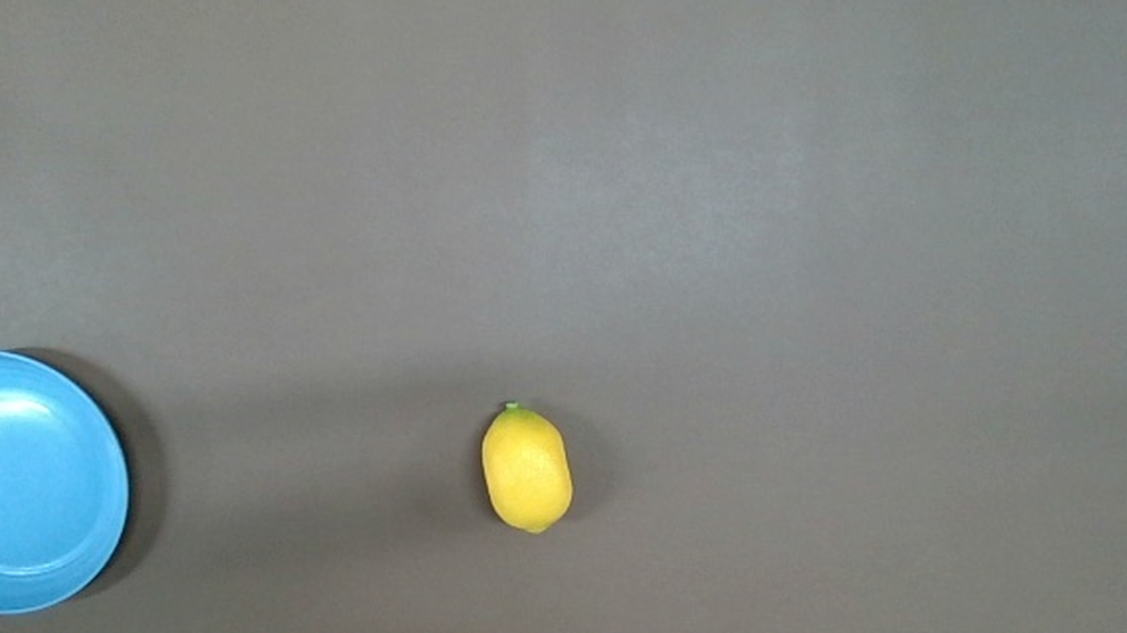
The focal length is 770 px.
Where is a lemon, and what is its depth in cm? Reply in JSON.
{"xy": [524, 452], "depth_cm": 52.5}
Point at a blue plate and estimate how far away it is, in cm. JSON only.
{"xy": [10, 487], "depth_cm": 57.3}
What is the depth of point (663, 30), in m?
0.534
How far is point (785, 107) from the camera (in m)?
0.539
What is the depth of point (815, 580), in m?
0.583
